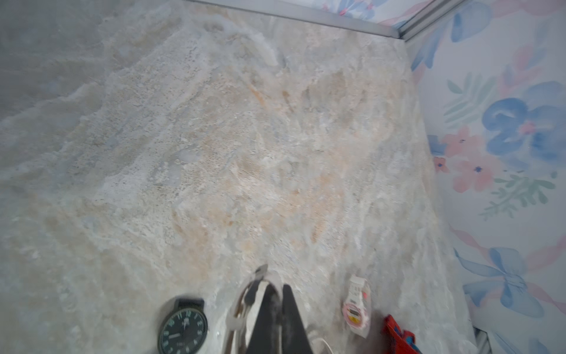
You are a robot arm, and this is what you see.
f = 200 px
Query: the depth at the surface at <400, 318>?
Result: About 33.8 cm from the camera.
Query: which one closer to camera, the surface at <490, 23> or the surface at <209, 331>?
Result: That's the surface at <209, 331>.
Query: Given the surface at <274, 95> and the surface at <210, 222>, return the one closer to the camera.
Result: The surface at <210, 222> is nearer the lens.
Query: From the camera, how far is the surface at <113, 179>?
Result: Roughly 16.9 cm from the viewpoint.
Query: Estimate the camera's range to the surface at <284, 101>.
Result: Depth: 26.4 cm.
